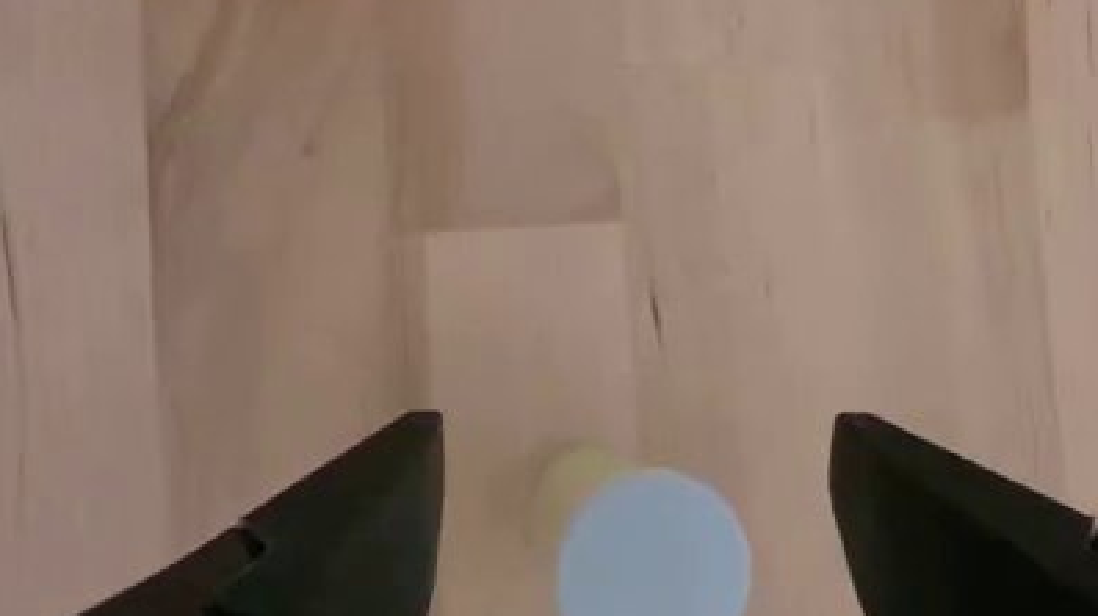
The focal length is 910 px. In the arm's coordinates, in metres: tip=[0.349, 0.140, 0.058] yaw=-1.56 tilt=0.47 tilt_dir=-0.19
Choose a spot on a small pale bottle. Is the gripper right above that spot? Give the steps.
Small pale bottle: pixel (648, 570)
Going straight down, the gripper lands at: (587, 424)
Gap right in the image ≈ 0.001 m
Gap up in the image ≈ -0.016 m
Image right, in the arm's axes = (cos(yaw), sin(yaw)) = (cos(-1.56), sin(-1.56)) = (0.011, -1.000)
Image up, in the arm's axes = (-sin(yaw), cos(yaw)) = (1.000, 0.011)
Move = gap right × image right + gap up × image up = 0.001 × (0.011, -1.000) + (-0.016) × (1.000, 0.011) = (-0.016, -0.001) m
Target = tip + move = (0.349, 0.140) + (-0.016, -0.001) = (0.333, 0.139) m
Distance to move = √((-0.016)² + (-0.001)²) = 0.016 m
Lined up (within 0.02 m)? 0.016 < 0.02, so yes
